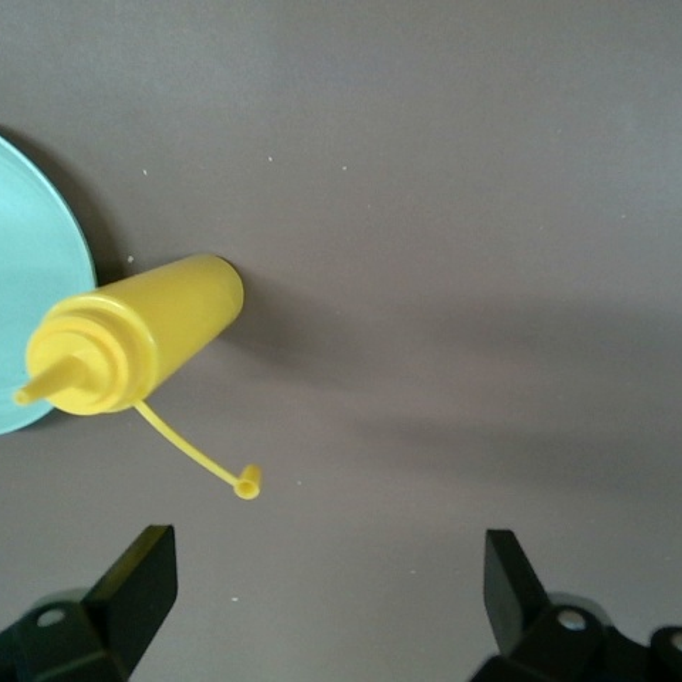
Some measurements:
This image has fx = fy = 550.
[request] To tow the mint-green plate near 0,247 further from the centre of the photo, which side of it should the rope be tied to, left or right?
[reply] left
[request] Which way should the camera pan to push the yellow squeeze bottle near 107,344 out of the frame as quickly as possible: left or right?
[reply] right
